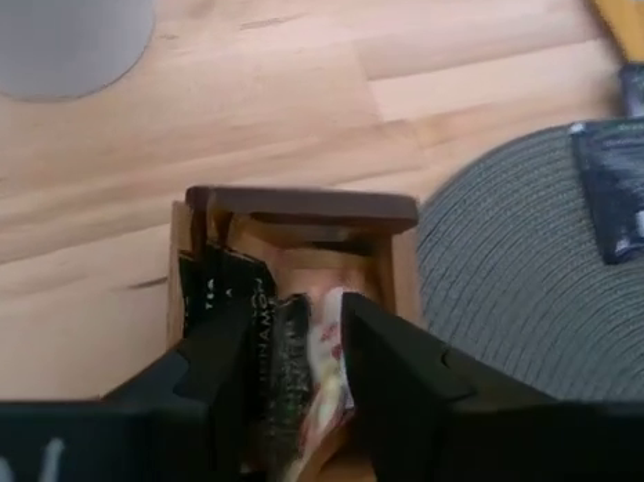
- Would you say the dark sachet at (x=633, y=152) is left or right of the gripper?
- right
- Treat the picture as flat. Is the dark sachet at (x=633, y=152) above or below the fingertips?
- above
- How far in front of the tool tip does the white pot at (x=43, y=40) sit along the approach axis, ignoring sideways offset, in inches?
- 2.8 inches
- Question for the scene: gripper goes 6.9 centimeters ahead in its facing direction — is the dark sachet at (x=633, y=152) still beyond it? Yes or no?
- yes
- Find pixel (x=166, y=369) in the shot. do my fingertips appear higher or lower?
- higher
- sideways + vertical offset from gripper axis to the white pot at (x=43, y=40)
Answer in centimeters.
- left: 8.5 centimeters, up: 6.7 centimeters
